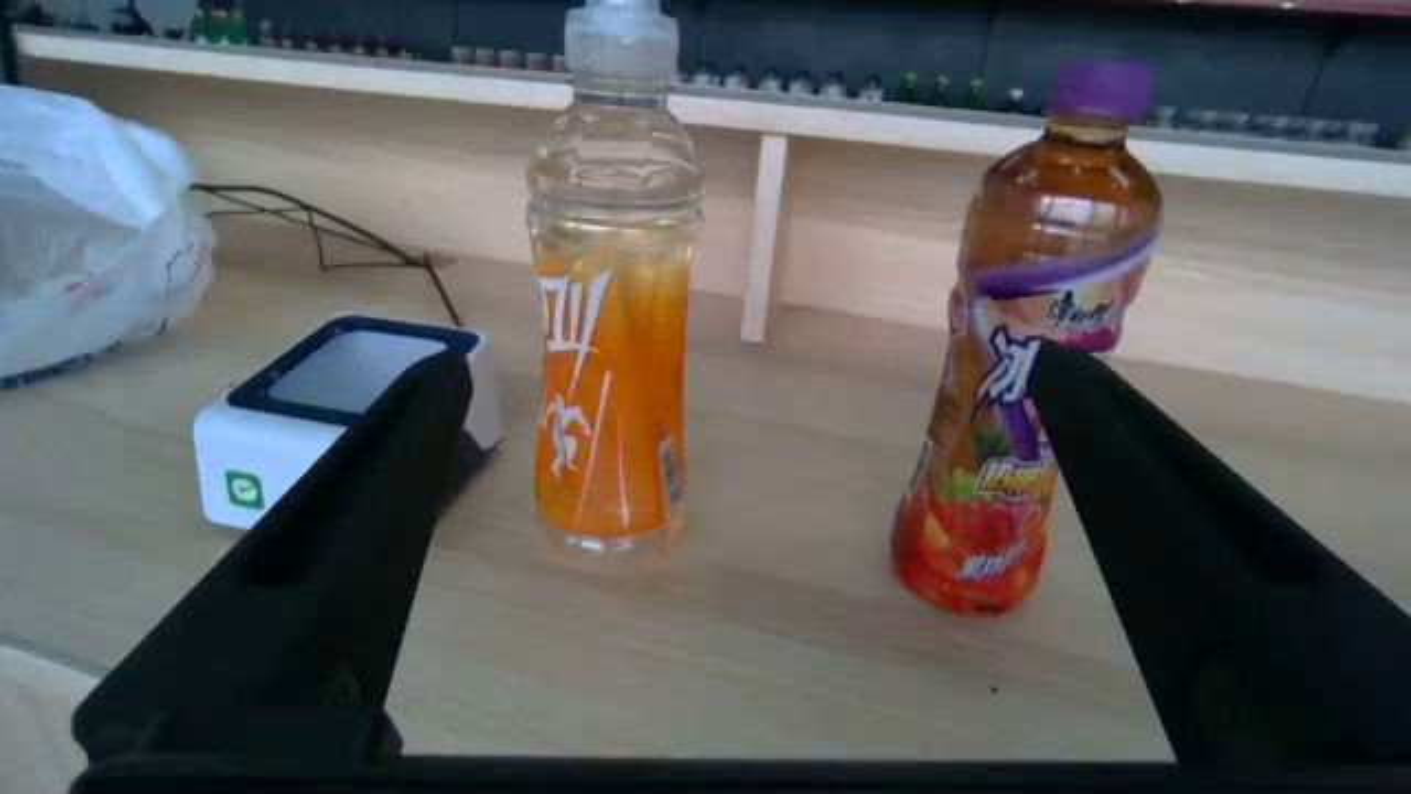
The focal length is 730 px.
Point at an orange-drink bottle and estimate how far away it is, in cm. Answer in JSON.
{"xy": [600, 353], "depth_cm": 28.0}
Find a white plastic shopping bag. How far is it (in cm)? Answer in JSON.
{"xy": [89, 223], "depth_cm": 57.8}
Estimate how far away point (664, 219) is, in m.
0.26
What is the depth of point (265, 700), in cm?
6.3
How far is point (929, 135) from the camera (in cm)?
47.7
